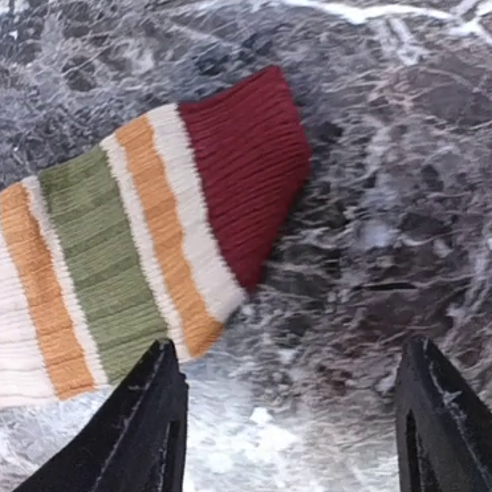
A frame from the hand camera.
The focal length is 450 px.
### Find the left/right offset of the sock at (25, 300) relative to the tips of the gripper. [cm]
left by 11cm

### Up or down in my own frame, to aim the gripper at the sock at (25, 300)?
down

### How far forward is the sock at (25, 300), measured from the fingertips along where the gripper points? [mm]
60mm

